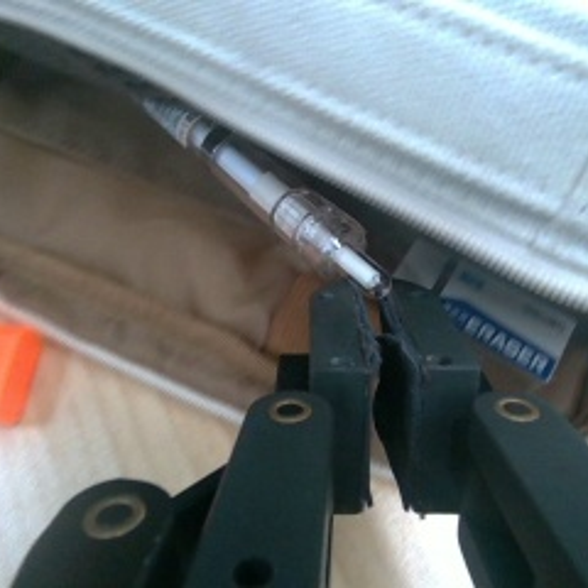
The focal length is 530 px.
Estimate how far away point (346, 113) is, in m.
0.08
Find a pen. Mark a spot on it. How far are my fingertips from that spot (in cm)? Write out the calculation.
Where the fingertips would meet: pixel (364, 324), depth ≈ 11.2 cm
Pen: pixel (307, 219), depth ≈ 9.9 cm
Ahead = object depth − fingertip depth = 9.9 − 11.2 = -1.3 cm
Right of the fingertips ≈ -1.2 cm
Down from the fingertips ≈ -2.0 cm
Total distance = √(ahead² + right² + down²) = √((-1.3)² + (-1.2)² + (-2.0)²) = 2.7 cm
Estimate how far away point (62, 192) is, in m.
0.15
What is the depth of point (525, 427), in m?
0.07
